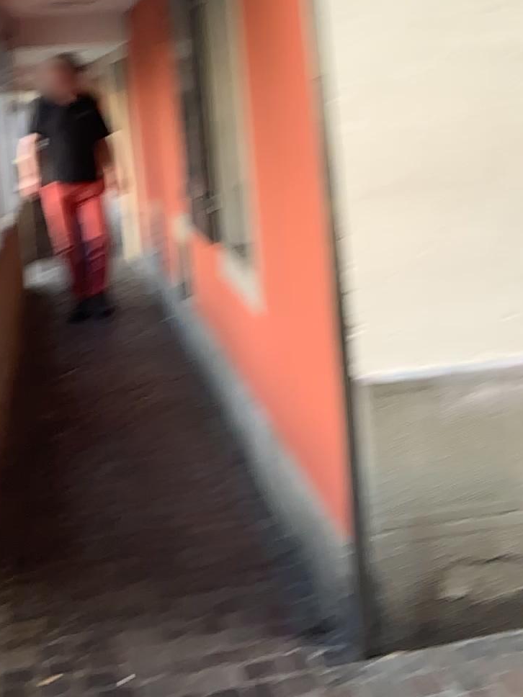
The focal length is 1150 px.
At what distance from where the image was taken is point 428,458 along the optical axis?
290 cm

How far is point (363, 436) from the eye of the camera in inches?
113

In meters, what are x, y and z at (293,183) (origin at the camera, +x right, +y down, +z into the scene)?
(0.08, -0.44, 3.02)

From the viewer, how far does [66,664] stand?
308 centimetres

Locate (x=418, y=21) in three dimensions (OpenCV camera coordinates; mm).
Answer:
(379, -796, 2734)

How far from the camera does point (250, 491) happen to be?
4.24m

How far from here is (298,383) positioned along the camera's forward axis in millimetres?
3299

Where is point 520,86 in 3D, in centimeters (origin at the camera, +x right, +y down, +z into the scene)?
(65, -65, 280)

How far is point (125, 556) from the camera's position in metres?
3.76

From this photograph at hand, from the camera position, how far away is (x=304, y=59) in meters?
2.79

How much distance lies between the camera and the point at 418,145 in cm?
279

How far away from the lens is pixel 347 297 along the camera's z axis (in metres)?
2.82
